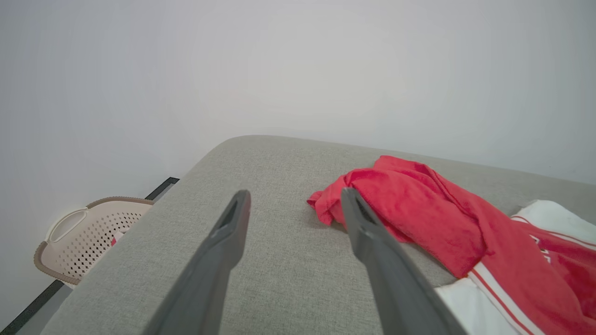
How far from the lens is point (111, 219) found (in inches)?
23.11

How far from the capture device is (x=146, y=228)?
28.2cm

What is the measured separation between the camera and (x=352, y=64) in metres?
0.514

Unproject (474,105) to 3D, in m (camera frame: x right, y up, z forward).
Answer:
(0.404, 0.125, 0.502)

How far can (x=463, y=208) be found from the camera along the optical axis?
27.3cm

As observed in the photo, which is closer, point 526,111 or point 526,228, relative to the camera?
point 526,228

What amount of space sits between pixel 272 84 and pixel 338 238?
43.5cm

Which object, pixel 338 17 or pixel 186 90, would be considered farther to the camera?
pixel 186 90

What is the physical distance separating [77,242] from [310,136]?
2.064 feet

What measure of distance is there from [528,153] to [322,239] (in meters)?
0.607

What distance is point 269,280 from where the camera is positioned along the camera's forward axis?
8.88 inches

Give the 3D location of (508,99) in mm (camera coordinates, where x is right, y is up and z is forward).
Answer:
(469, 135, 481)

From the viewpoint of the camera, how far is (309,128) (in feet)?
2.021

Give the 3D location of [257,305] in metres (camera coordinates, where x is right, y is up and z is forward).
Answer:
(-0.036, -0.134, 0.207)

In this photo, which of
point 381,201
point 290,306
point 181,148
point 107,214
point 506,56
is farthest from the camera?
point 181,148

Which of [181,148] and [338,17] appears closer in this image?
[338,17]

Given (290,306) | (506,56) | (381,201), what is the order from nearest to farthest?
1. (290,306)
2. (381,201)
3. (506,56)

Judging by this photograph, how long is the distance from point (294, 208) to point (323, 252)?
0.245 feet

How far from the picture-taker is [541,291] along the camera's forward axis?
19.8cm

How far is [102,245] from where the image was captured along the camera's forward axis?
569mm

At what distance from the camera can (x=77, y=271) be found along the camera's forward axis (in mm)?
502

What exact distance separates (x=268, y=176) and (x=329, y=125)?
0.948ft

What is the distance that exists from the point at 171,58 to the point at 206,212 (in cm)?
49.2
